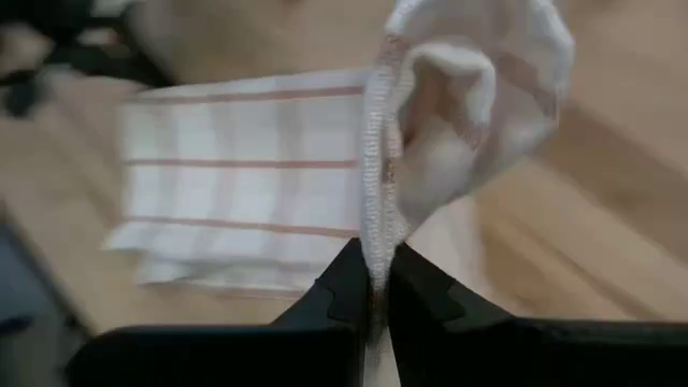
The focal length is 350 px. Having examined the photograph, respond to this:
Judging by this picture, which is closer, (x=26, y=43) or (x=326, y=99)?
(x=326, y=99)

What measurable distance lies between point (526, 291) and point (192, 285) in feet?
0.936

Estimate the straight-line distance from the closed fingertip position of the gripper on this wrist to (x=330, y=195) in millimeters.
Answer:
172

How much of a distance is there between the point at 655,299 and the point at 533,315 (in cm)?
6.9

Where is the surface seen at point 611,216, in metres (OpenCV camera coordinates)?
(0.171, 0.014, 0.219)

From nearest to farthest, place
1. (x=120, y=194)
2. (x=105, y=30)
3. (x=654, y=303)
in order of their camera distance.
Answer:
1. (x=654, y=303)
2. (x=105, y=30)
3. (x=120, y=194)

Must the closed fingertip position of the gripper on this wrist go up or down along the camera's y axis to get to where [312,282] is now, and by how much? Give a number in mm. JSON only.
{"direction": "down", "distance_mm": 52}

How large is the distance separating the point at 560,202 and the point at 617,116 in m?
0.064

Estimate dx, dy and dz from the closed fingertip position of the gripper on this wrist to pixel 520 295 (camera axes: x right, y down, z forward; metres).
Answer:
(0.111, 0.050, 0.127)

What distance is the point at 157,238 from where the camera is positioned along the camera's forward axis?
0.340 m

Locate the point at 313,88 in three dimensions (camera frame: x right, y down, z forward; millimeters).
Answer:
(-25, -87, 285)

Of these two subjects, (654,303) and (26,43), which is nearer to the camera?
(654,303)

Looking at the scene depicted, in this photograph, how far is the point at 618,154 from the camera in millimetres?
218

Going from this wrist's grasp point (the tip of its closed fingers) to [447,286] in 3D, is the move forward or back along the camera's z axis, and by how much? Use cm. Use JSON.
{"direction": "back", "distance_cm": 3.8}

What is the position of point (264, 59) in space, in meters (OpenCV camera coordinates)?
(-0.069, -0.119, 0.304)

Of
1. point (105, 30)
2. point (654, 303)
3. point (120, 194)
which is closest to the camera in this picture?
point (654, 303)

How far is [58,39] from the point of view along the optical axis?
0.854 ft

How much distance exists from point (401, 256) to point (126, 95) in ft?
1.260

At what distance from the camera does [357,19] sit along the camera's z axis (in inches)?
10.84

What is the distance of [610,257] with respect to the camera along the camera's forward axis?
219 mm

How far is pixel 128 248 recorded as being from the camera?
355mm

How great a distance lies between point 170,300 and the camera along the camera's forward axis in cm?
33.9

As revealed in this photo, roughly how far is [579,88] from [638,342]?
244 mm

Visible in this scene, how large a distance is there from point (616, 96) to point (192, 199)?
344 mm

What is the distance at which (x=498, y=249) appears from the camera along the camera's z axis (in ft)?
0.790

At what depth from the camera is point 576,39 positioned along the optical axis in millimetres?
226
